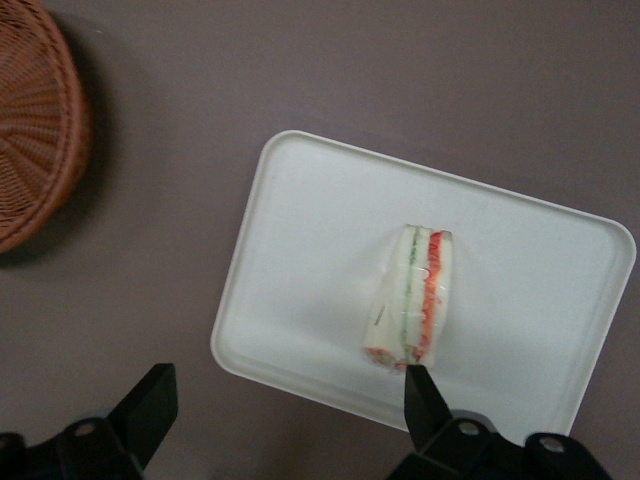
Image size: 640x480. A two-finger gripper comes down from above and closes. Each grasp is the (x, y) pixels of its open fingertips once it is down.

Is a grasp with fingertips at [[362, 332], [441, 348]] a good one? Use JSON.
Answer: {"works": true}

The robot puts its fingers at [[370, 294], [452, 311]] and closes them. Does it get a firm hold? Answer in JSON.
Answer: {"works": true}

